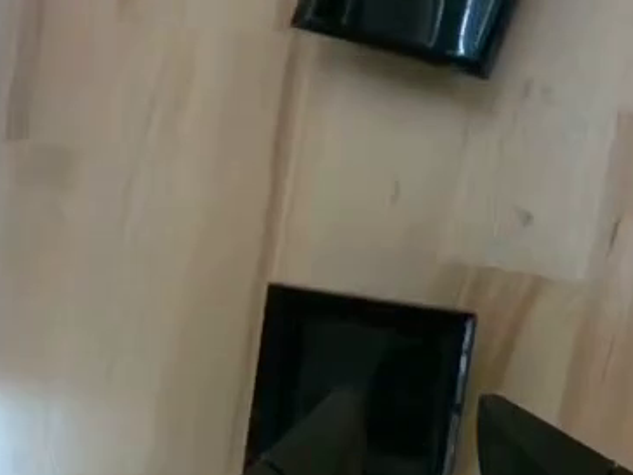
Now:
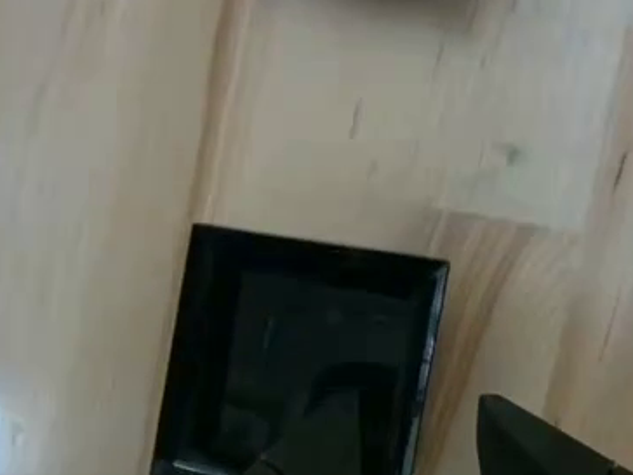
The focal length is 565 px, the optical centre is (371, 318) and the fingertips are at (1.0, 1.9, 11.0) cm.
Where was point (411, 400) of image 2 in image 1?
[448, 422]
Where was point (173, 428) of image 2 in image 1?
[257, 448]
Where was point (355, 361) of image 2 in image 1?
[402, 393]
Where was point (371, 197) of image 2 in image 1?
[409, 256]
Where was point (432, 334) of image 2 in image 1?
[463, 373]
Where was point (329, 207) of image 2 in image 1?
[376, 265]
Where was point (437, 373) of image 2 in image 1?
[468, 400]
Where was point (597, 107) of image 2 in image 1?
[595, 178]
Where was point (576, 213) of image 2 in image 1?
[578, 267]
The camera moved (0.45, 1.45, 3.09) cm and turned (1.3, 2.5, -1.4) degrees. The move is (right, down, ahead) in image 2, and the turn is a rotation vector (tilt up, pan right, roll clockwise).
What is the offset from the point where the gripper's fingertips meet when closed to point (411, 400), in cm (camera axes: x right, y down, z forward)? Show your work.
Same point in image 1: (448, 422)
Lens distortion: small
Without the rotation = (448, 422) rotated by (-1.3, -2.5, 1.4) degrees = (421, 436)
Shift in y = 436 - 400 = 36 px
Pixels from centre = 436 - 318 = 118 px
Depth = (focal length * move down - pixels from centre * move ahead) / shift = (565 * 1.45 - 118 * 3.09) / 36 = (819.25 - 364.62) / 36 = 454.63 / 36 = 12.6 cm
Right of the camera = (x - centre x) * depth / focal length = (411 - 371) * 12.6 / 565 = 0.9 cm
Down from the camera = (y - centre y) * depth / focal length = (400 - 318) * 12.6 / 565 = 1.8 cm
From the fingertips = (right, down, depth) - fingertips = (0.9, 1.8, 12.6) - (1.0, 1.9, 11.0) = (-0.1, -0.1, 1.6) cm
Between the fingers? no
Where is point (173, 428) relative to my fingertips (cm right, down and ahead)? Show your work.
Same point in image 1: (257, 448)
Lens distortion: small
Without the rotation = (257, 448) rotated by (-1.3, -2.5, 1.4) degrees = (227, 460)
Shift in x = 227 - 173 = 54 px
Pixels from centre = 227 - 371 = -144 px
Depth = (focal length * move right - pixels from centre * move ahead) / shift = (565 * 0.45 - (-144) * 3.09) / 54 = (254.25 - (-444.96)) / 54 = 699.21 / 54 = 12.9 cm
Right of the camera = (x - centre x) * depth / focal length = (173 - 371) * 12.9 / 565 = -4.5 cm
Down from the camera = (y - centre y) * depth / focal length = (428 - 318) * 12.9 / 565 = 2.5 cm
From the fingertips = (right, down, depth) - fingertips = (-4.5, 2.5, 12.9) - (1.0, 1.9, 11.0) = (-5.5, 0.6, 1.9) cm
Between the fingers? no
